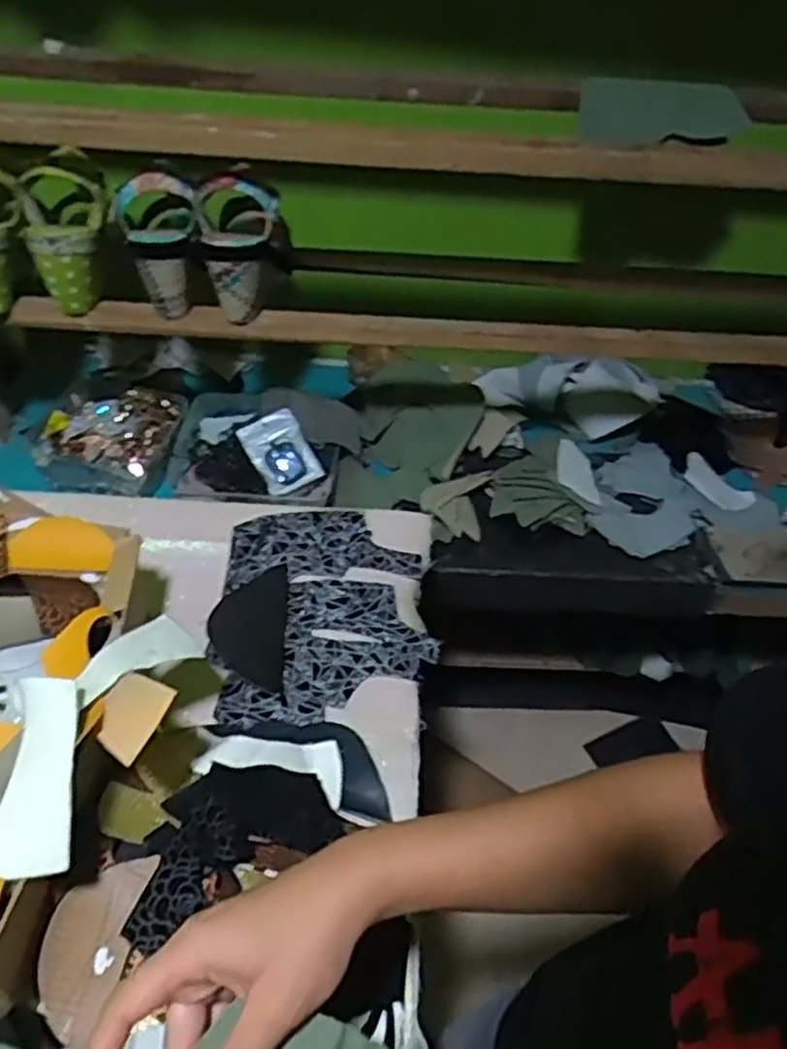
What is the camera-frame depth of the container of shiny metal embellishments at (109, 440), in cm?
96.4
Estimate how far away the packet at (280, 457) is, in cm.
92.5
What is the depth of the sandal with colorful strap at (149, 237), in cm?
76.5
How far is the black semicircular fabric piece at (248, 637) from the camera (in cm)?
68.0
